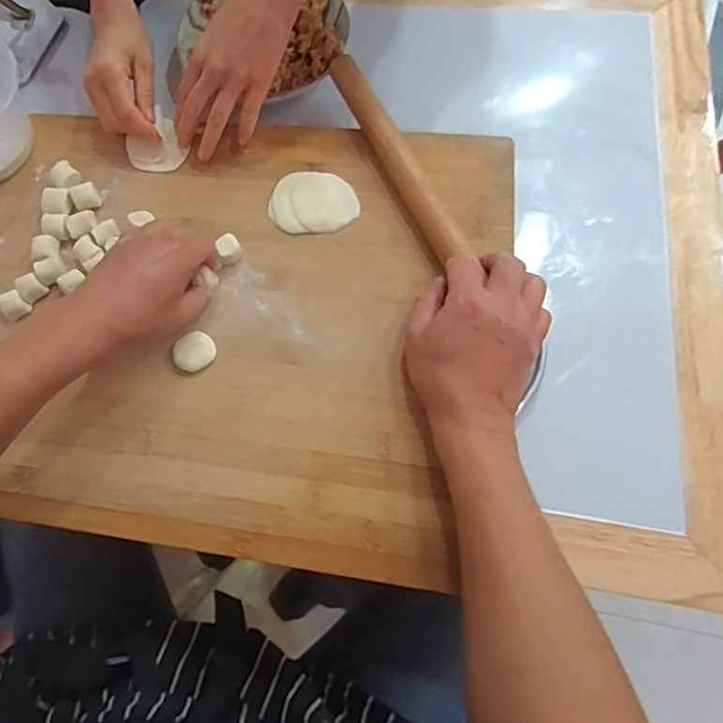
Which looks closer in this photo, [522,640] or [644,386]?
[522,640]

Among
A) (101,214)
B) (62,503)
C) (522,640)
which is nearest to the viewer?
(522,640)

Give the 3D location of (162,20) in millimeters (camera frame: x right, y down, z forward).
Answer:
(-223, -384, 579)

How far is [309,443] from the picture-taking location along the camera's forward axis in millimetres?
447

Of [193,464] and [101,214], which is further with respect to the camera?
[101,214]

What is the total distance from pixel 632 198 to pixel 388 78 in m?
0.255

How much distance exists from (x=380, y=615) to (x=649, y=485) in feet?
0.954

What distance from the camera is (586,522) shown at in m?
0.483

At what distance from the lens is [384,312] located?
0.485m

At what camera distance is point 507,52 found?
1.978 feet

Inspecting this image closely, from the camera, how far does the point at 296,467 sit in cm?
44.4

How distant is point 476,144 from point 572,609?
0.377 m

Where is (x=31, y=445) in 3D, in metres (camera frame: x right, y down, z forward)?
(-0.270, 0.069, 0.426)

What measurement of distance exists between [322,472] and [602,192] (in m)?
0.366

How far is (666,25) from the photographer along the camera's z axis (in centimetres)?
61.0

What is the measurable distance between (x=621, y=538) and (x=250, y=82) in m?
0.461

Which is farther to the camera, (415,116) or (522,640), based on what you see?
(415,116)

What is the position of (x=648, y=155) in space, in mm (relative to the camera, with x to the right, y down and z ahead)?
(253, -191, 568)

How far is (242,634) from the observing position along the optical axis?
1.889 ft

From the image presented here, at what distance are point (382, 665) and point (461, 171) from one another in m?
0.472

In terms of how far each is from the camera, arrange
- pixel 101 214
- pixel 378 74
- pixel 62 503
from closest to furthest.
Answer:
pixel 62 503
pixel 101 214
pixel 378 74

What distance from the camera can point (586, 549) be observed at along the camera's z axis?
45.8 cm

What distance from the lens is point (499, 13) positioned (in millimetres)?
610
